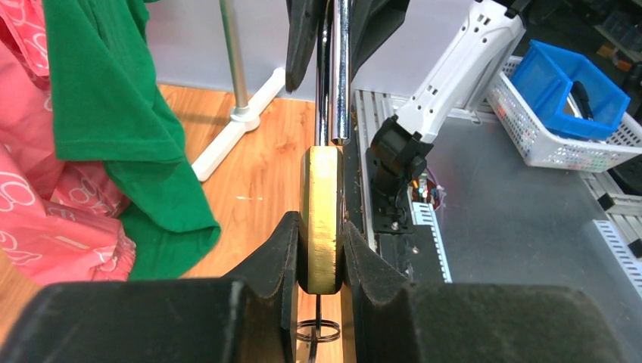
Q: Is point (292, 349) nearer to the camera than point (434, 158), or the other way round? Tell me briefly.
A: It looks like point (292, 349) is nearer.
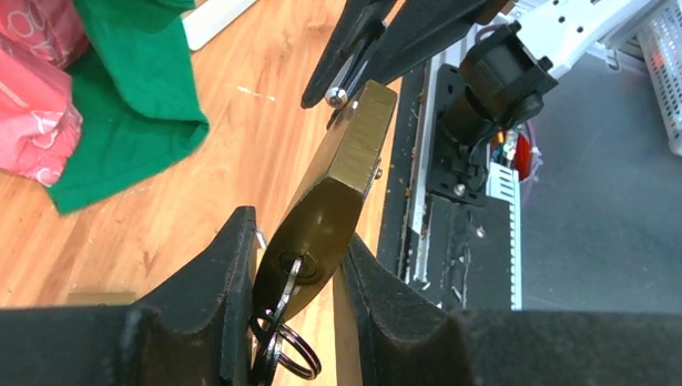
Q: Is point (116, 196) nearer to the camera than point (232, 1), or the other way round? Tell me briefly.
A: It looks like point (116, 196) is nearer.
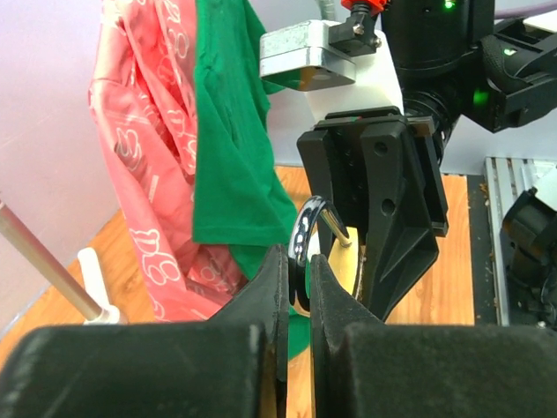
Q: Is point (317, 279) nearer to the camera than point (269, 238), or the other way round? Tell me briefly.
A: It looks like point (317, 279) is nearer.
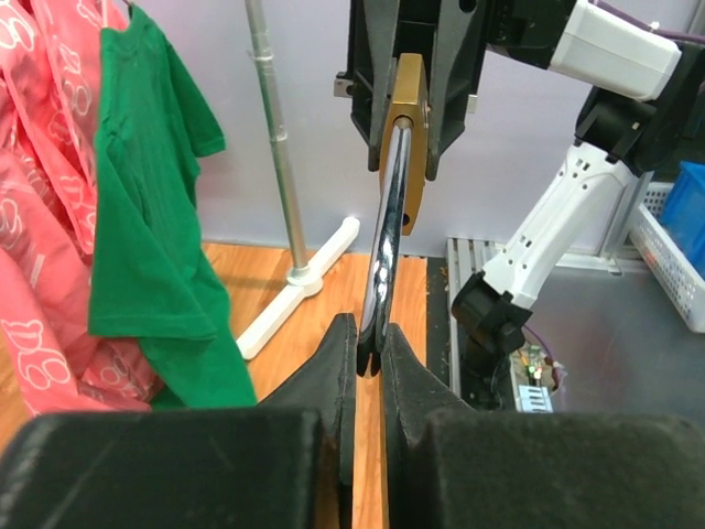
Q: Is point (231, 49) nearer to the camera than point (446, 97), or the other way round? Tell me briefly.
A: It looks like point (446, 97) is nearer.
